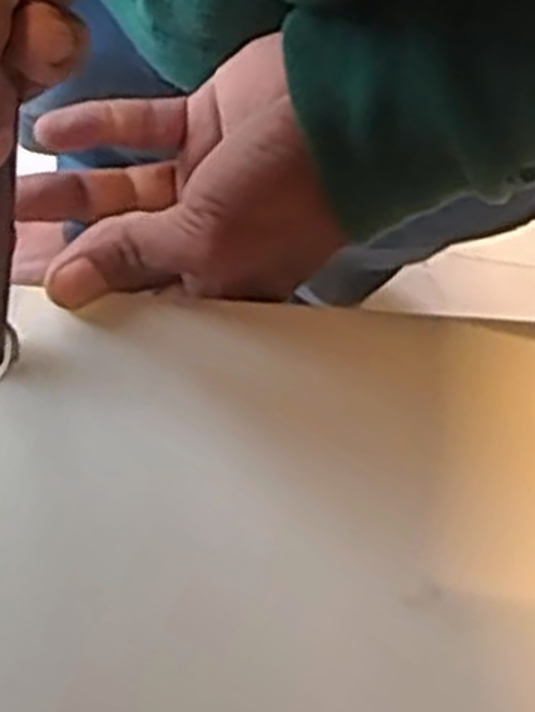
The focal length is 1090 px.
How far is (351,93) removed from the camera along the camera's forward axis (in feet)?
1.101

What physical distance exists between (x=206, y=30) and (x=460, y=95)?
0.388 feet

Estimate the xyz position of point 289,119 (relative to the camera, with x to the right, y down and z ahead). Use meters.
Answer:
(0.007, -0.075, 0.342)

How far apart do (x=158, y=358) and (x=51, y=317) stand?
1.59 inches

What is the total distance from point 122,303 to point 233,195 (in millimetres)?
66

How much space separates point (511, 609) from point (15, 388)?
0.179 meters

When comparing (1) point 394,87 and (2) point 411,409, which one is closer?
(1) point 394,87

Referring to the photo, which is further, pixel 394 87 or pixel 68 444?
pixel 68 444

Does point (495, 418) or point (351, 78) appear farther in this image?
point (495, 418)

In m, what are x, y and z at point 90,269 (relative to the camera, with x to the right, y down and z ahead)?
(-0.061, -0.030, 0.374)

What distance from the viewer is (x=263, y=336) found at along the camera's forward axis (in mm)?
390

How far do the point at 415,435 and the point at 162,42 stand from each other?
0.178 meters

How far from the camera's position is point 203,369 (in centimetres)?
38.8

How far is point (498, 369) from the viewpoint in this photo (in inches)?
15.15

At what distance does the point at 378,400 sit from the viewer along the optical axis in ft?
1.259

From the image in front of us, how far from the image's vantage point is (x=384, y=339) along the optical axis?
387 mm

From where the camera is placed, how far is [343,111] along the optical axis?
1.106ft

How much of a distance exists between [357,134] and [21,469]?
16.0 cm

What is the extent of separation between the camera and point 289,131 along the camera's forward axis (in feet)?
1.118

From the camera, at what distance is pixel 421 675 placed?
1.212 feet

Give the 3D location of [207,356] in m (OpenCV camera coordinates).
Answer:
(-0.021, 0.000, 0.388)
